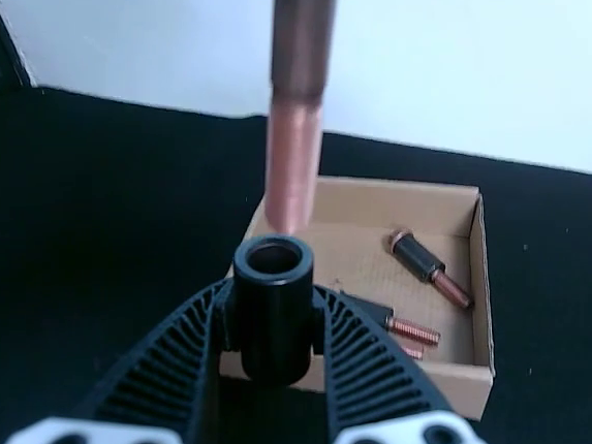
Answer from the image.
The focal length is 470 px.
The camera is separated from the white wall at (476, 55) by 372 millimeters.
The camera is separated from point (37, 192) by 449 millimeters.
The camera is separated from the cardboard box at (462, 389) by 234 millimeters.
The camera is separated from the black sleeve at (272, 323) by 115 millimeters.
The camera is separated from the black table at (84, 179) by 459 millimeters.
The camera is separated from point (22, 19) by 543 millimeters.
